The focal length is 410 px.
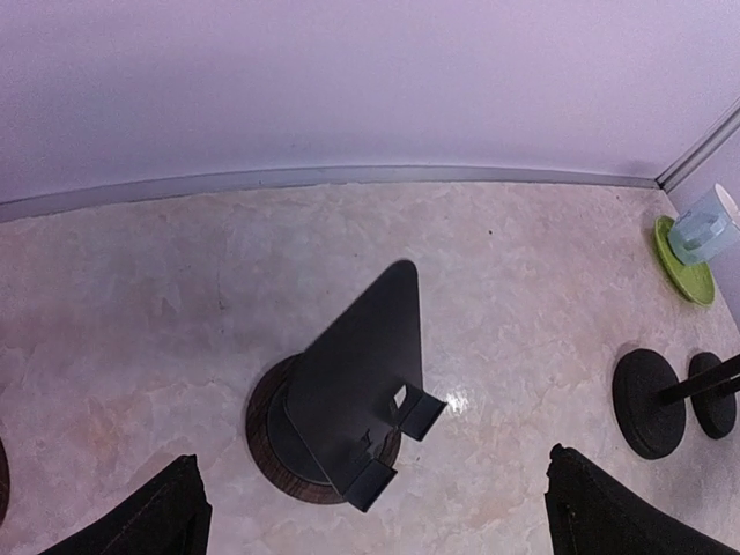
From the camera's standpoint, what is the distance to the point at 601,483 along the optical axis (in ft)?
0.231

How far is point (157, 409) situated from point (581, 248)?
415 mm

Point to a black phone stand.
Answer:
(348, 405)

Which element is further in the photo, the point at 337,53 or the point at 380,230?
the point at 380,230

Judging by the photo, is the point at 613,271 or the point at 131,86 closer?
the point at 131,86

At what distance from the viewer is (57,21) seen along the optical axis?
15.1cm

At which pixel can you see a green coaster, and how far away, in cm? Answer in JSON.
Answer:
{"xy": [692, 282], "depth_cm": 46.0}

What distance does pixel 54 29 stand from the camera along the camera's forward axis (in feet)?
0.507

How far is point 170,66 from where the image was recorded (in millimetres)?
216

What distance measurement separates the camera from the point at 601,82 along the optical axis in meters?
0.354

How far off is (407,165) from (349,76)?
0.133 metres

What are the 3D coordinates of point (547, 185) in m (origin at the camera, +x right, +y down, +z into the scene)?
(0.204, -0.107, 0.436)

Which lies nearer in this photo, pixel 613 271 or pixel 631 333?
pixel 631 333

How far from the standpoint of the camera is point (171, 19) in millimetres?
187

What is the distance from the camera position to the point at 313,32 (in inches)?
9.20

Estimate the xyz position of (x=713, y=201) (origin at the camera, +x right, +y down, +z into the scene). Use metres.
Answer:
(0.447, -0.099, 0.394)

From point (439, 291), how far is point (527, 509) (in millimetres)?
176

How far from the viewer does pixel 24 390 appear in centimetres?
17.6

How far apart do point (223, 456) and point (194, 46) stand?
0.808 ft
